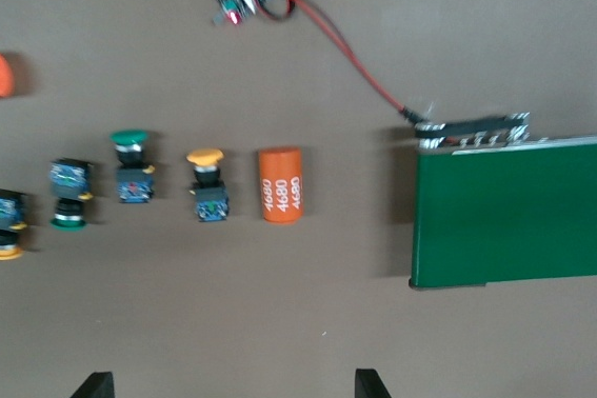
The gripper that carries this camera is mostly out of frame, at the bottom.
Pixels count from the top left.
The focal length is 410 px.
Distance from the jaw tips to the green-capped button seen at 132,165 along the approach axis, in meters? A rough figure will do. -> 0.29 m
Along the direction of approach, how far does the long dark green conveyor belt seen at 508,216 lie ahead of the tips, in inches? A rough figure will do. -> 10 in
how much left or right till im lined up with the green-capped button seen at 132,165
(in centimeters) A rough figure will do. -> left by 13 cm
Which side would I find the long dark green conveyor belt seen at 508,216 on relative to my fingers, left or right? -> right
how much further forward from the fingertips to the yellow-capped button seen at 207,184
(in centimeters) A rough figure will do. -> 30 cm
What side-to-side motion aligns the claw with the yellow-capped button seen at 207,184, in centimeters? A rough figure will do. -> left by 5 cm
